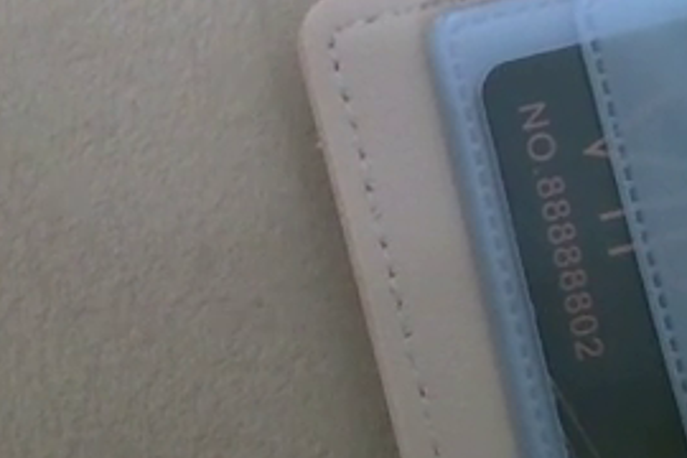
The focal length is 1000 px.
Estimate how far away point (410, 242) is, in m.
0.105
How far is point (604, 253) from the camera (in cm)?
10.3
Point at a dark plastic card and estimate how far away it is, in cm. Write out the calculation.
Pixel: (634, 438)
Endpoints: (555, 401), (666, 374)
Size in the image = sqrt((666 - 555)^2 + (401 - 374)^2) = 114 px
Real size: about 1.2 cm
Depth = focal length * real size / size in the image = 1000 * 1.2 / 114 = 10.5 cm
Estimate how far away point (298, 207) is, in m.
0.106
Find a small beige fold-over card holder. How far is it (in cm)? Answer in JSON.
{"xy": [385, 324], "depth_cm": 10.5}
